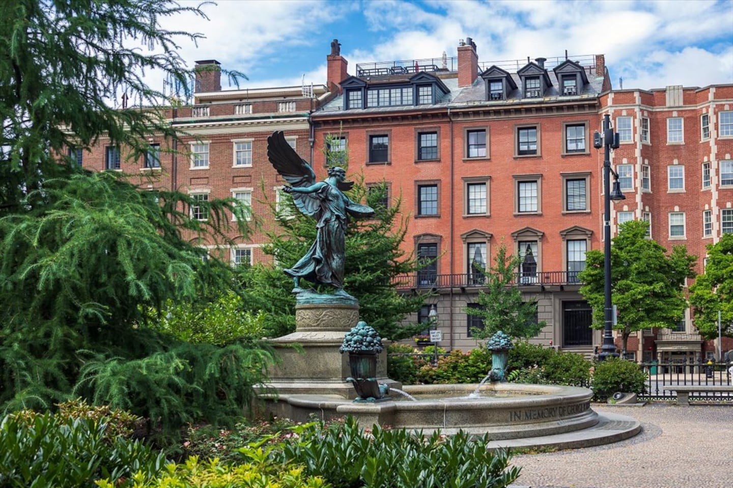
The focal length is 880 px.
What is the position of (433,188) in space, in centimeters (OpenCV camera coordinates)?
(359, -295, 4706)

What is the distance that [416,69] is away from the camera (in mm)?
53312

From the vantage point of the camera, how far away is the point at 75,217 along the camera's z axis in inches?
338

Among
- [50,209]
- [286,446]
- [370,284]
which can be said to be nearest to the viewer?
[286,446]

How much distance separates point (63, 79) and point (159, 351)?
10.9 ft

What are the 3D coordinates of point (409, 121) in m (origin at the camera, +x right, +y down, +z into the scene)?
(2.28, -6.51, 46.91)

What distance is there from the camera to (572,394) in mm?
13281

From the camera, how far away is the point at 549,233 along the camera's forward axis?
149ft

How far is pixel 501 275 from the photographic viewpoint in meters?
43.7

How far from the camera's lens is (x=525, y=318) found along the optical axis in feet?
127

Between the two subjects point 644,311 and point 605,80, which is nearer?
point 644,311

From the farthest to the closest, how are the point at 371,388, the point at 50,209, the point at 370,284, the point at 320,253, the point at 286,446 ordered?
the point at 370,284 > the point at 320,253 > the point at 371,388 > the point at 50,209 > the point at 286,446

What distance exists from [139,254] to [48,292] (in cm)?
113

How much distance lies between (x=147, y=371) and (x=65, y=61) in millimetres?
3736

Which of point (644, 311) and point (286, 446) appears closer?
point (286, 446)

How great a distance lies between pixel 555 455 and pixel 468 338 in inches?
1353

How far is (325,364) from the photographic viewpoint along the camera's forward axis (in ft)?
44.5

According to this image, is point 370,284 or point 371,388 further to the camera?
point 370,284

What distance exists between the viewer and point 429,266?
154 feet

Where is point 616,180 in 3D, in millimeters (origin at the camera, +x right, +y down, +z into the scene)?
(6912, -1758, 24438)

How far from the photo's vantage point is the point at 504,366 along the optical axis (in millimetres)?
16625

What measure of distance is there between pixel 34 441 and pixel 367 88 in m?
43.4

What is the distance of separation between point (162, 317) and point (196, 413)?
3.20m
